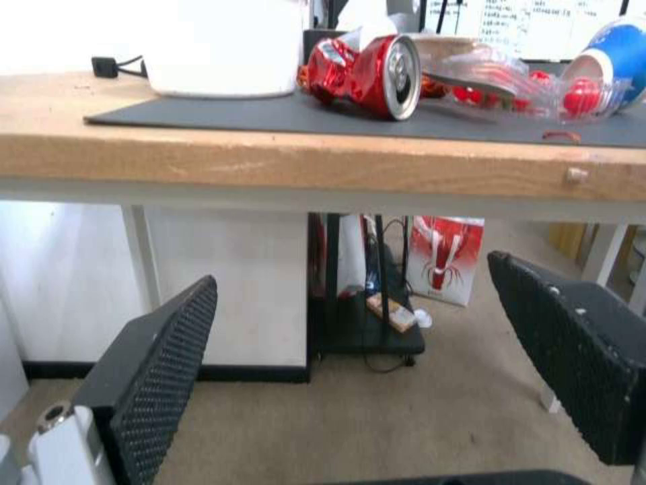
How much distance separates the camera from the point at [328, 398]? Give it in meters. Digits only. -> 1.06
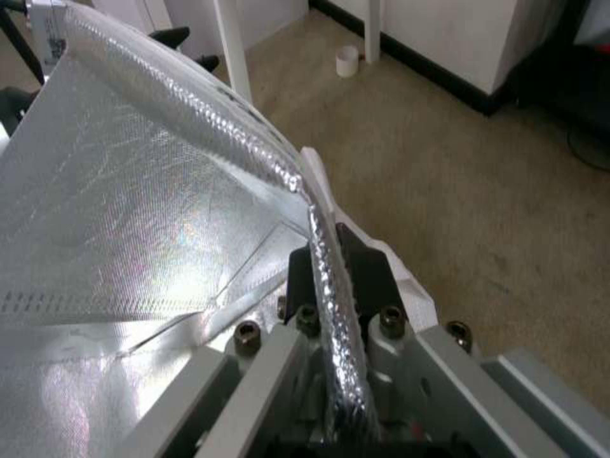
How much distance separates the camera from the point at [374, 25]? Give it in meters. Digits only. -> 1.09
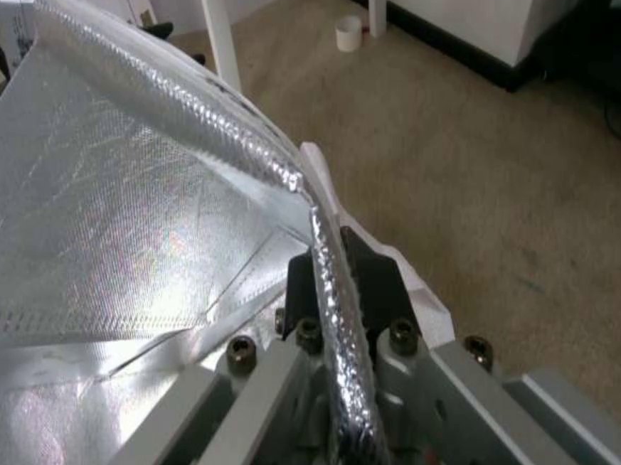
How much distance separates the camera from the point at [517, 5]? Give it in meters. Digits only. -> 0.82
